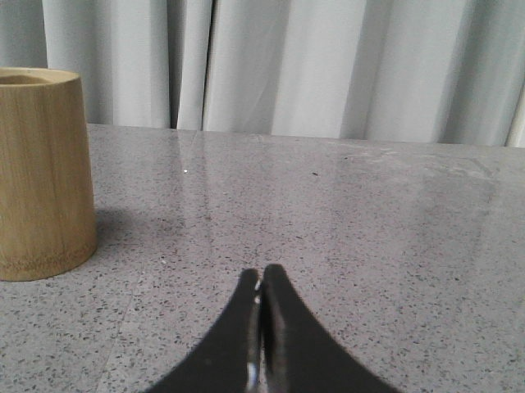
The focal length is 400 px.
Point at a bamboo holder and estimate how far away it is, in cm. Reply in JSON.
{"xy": [41, 173], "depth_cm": 24.4}
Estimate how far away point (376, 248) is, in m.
0.345
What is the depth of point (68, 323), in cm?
23.6
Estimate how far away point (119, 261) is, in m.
0.298
